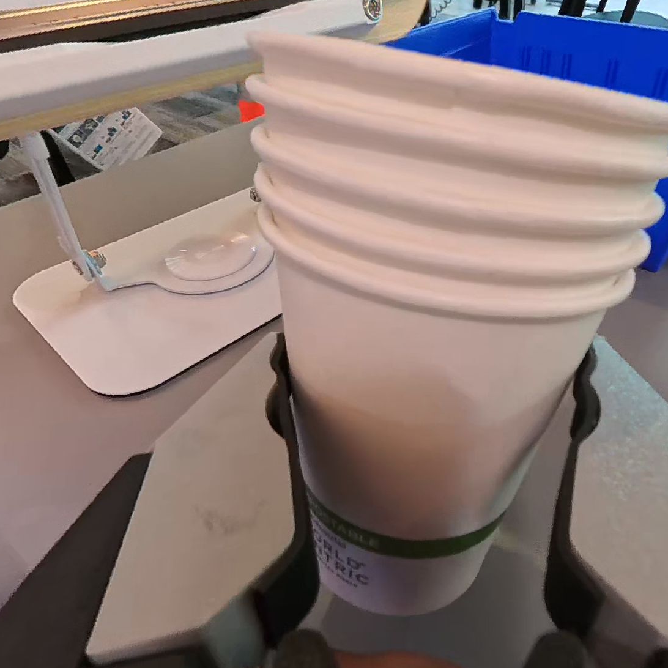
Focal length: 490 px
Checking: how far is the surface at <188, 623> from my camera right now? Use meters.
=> 0.064 m
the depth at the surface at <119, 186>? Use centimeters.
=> 51.6 cm
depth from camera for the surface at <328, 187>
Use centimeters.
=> 8.3 cm
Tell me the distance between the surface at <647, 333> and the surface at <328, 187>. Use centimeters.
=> 27.0 cm
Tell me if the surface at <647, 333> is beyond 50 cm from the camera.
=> No
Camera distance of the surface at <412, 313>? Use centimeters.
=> 8.5 cm
